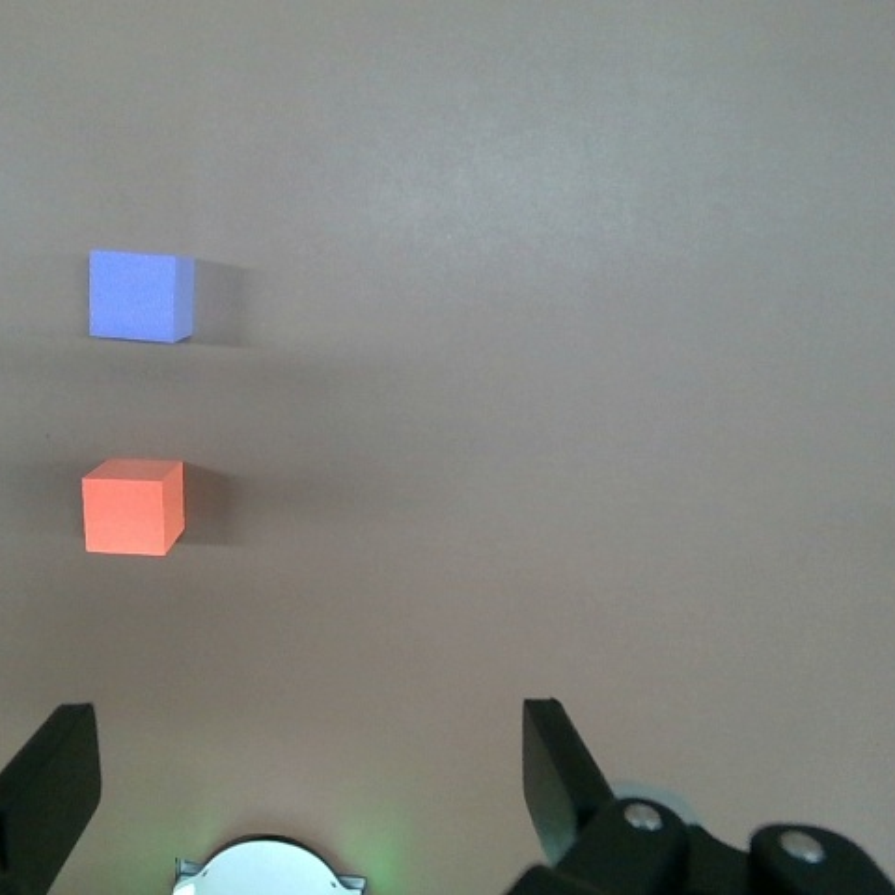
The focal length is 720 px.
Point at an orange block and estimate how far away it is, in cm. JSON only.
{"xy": [133, 498], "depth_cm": 54.0}
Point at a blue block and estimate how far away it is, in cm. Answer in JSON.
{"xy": [140, 293], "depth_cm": 50.1}
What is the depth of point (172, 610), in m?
0.630
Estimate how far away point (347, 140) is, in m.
0.530
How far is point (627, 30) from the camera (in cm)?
50.6
